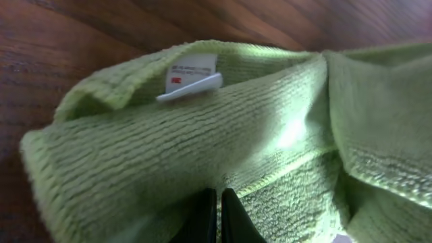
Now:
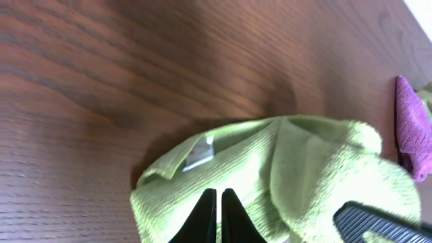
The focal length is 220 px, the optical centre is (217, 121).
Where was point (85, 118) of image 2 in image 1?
out of view
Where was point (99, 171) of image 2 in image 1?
out of view
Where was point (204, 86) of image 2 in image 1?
out of view
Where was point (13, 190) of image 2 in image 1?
out of view
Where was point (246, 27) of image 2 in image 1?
out of view
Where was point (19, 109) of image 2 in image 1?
out of view
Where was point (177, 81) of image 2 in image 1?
out of view
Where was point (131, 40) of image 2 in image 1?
out of view
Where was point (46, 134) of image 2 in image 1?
out of view
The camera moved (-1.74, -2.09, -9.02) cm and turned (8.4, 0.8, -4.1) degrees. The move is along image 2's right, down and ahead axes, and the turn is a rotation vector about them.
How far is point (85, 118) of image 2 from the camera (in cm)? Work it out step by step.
Same point in image 1: out of view, so can't triangulate
Estimated depth: about 13.0 cm
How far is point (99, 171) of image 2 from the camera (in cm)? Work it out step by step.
Same point in image 1: out of view, so can't triangulate
Estimated depth: about 13.4 cm
